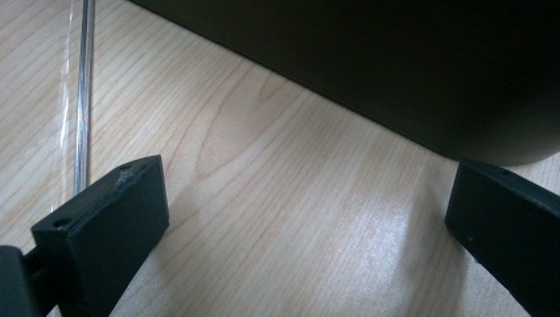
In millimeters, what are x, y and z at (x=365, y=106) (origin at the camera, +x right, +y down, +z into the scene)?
(31, -19, 105)

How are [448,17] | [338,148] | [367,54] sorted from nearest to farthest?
1. [448,17]
2. [367,54]
3. [338,148]

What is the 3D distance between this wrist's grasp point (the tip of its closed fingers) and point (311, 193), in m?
0.015

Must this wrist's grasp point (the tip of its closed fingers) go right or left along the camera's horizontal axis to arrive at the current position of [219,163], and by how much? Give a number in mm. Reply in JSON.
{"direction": "left", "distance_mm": 31}

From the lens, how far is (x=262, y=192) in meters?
0.099

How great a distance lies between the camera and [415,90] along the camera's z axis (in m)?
0.086

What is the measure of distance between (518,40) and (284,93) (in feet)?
0.244

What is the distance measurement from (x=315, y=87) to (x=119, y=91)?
0.261ft

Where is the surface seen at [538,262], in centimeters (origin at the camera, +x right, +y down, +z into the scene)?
(5.5, 2.2, 6.0)

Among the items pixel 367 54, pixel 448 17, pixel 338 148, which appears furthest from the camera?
pixel 338 148

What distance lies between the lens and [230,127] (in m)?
0.110

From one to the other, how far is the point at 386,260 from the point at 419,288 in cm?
1.2

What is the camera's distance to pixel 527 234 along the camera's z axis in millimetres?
62

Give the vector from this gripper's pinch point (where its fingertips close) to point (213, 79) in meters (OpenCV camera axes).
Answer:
(-0.037, -0.040, 0.006)

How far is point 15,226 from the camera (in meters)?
0.093

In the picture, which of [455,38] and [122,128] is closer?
[455,38]

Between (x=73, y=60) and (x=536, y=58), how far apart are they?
0.523 ft

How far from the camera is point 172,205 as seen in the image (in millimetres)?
97

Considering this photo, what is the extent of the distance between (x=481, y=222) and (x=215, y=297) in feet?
0.249

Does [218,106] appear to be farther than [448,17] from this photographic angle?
Yes

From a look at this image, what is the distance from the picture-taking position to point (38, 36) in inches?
5.08

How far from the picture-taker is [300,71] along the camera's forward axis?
0.110m

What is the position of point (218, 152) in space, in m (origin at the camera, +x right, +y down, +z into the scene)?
(-0.023, -0.002, 0.105)

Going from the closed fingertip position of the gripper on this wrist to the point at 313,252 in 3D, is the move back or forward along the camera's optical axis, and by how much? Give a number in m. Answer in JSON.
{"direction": "back", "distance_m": 0.023}

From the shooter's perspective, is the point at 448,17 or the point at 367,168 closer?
the point at 448,17

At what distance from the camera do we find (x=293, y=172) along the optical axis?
4.03 inches
